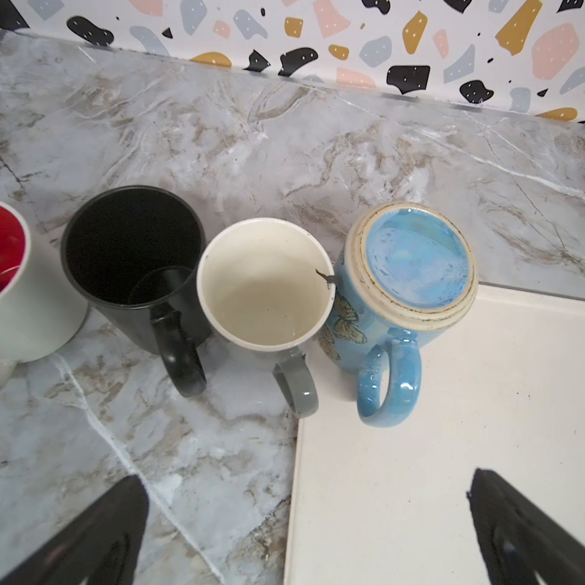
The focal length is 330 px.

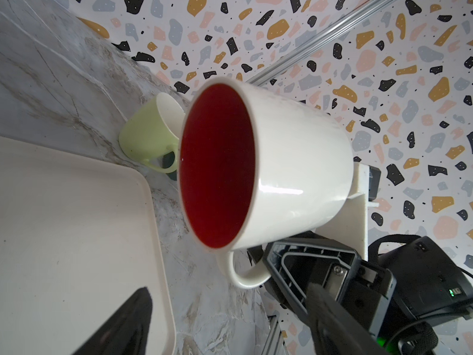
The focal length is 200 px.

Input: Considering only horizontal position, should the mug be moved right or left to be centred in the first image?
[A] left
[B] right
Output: A
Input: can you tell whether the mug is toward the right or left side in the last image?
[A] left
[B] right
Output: A
